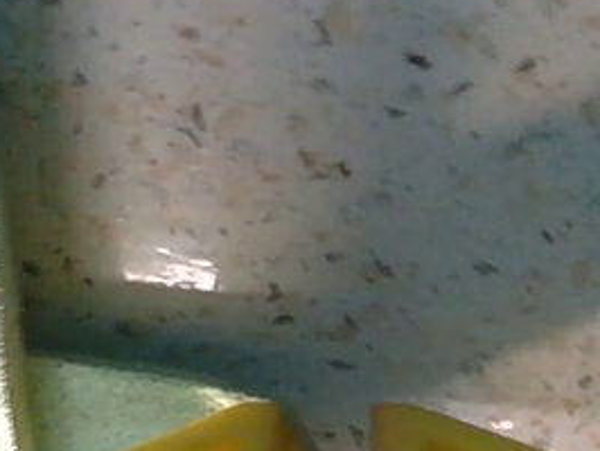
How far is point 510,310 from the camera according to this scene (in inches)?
3.87

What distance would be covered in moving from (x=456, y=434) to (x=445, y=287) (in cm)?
1.9

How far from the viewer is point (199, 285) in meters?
0.104

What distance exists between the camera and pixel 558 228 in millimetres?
93

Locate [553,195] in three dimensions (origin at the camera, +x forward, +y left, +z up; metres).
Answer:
(0.092, -0.026, 0.003)

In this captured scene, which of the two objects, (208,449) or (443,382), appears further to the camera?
(443,382)

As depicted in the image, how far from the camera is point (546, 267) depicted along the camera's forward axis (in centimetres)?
9.5

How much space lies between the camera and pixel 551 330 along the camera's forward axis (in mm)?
99

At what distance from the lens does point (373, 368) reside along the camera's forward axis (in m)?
0.105

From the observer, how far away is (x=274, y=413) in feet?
0.295

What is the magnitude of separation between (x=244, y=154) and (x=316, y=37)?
0.051 ft

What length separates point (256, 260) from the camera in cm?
10.1

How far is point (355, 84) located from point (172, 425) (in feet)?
0.156

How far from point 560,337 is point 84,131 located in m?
0.057

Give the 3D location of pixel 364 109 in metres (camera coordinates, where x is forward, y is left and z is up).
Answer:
(0.092, -0.007, 0.012)

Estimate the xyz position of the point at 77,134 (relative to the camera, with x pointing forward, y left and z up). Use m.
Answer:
(0.099, 0.025, 0.010)

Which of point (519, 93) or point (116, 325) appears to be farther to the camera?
point (116, 325)

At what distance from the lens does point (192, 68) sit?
0.093 meters
